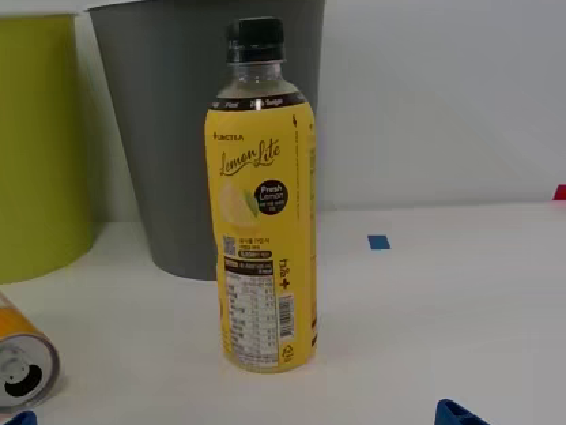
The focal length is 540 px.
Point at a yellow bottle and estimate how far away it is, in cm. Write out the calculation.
Position in the image: (263, 226)
Opposite edges: (260, 18), (260, 372)
Apparent size = 372 - 18 = 354 px
Actual size: about 20.7 cm
Depth = focal length * actual size / apparent size = 540 * 20.7 / 354 = 31.6 cm
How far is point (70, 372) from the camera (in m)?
0.360
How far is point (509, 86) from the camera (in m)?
0.570
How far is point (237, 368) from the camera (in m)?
0.352
